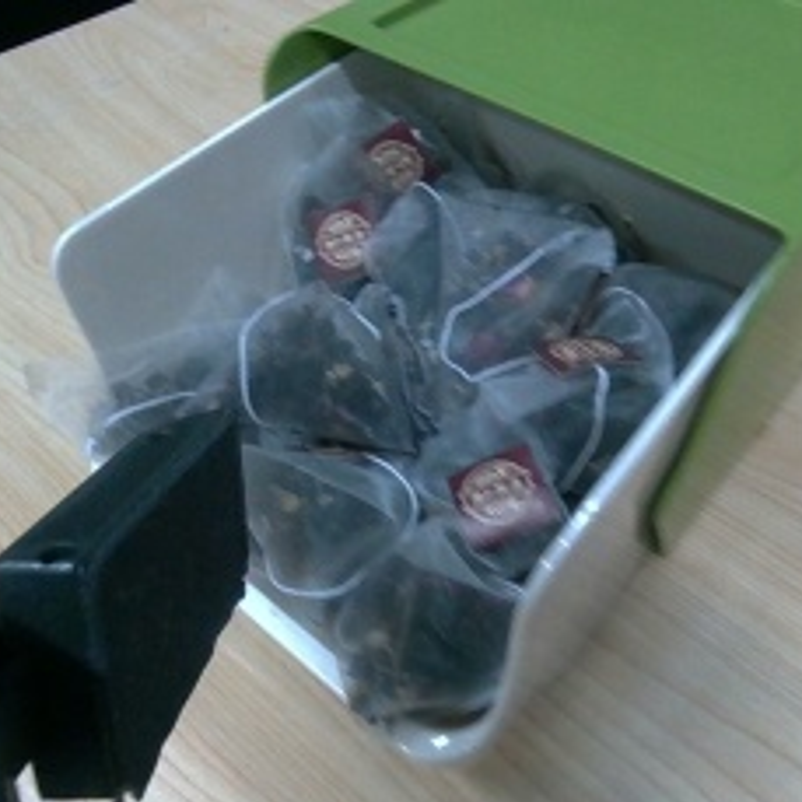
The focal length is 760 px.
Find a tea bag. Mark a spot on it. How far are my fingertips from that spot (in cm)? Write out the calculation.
Where the fingertips would meet: pixel (521, 464), depth ≈ 11.2 cm
Tea bag: pixel (330, 499), depth ≈ 16.9 cm
Forward = object depth - fingertip depth = 16.9 - 11.2 = 5.7 cm
Right of the fingertips ≈ -3.8 cm
Down from the fingertips ≈ 1.1 cm
Total distance = √(forward² + right² + down²) = √(5.7² + (-3.8)² + 1.1²) = 6.9 cm
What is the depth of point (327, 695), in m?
0.219
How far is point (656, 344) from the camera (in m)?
0.174
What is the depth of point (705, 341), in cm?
18.0
